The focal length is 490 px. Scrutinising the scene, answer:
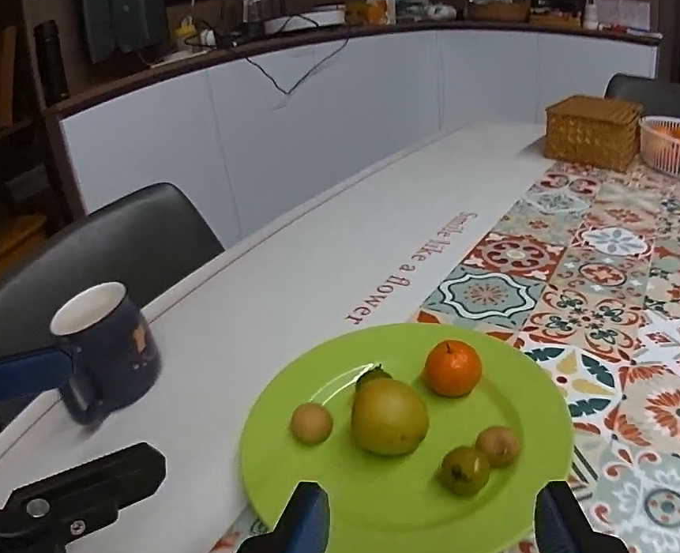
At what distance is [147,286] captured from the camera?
594mm

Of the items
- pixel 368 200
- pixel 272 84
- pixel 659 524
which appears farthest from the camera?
pixel 272 84

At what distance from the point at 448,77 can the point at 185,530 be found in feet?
6.690

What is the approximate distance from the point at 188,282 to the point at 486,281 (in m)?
0.348

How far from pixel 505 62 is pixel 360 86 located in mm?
668

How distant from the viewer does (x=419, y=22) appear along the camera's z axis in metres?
1.809

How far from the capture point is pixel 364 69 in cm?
155.4

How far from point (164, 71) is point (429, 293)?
0.883 meters

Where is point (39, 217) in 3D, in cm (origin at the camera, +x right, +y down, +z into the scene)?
(-73.5, -17.2, 101.9)

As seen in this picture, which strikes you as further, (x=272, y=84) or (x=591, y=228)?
(x=272, y=84)

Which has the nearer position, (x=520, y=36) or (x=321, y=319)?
(x=321, y=319)

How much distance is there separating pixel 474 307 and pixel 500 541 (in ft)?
0.838

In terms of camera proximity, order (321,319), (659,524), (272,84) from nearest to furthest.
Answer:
(659,524) < (321,319) < (272,84)

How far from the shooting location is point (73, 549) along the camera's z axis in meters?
0.273

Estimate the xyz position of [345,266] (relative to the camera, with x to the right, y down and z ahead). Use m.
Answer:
(0.006, -0.011, 0.548)

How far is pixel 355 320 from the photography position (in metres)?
0.454

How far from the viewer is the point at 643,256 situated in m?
0.490

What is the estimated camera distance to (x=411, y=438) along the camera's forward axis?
0.284 metres

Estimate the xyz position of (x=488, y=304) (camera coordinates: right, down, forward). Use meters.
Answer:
(0.139, 0.025, 0.443)

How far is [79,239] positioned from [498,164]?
2.200ft

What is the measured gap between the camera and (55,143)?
890 millimetres

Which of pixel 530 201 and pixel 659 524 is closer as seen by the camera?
pixel 659 524

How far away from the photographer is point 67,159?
35.14 inches
